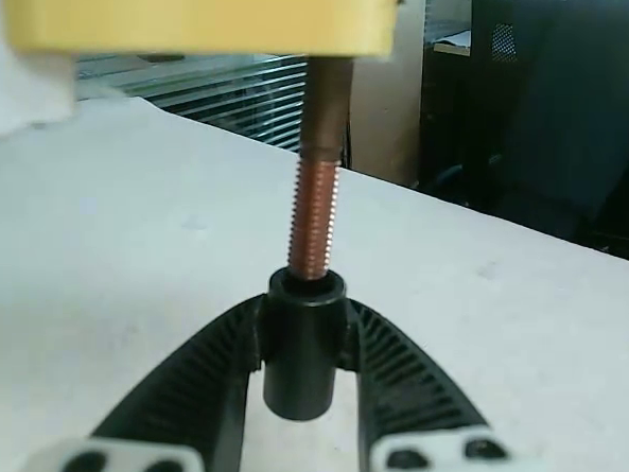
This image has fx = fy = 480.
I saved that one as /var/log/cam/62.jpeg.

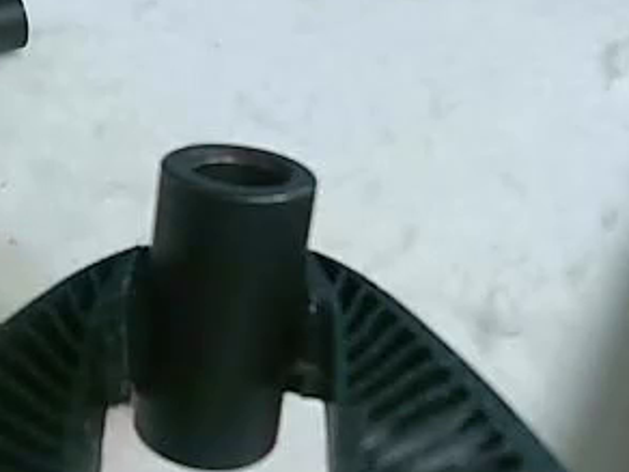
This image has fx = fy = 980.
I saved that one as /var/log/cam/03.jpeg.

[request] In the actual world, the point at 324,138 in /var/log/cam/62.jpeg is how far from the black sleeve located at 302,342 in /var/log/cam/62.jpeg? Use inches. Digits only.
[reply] 1.9
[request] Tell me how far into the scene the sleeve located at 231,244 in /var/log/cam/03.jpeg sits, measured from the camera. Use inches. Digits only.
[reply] 4.7
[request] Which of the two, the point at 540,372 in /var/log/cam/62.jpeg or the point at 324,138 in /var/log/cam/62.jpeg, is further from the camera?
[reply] point at 540,372 in /var/log/cam/62.jpeg
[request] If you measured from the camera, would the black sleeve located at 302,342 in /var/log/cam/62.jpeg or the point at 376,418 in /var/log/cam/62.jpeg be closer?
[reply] point at 376,418 in /var/log/cam/62.jpeg
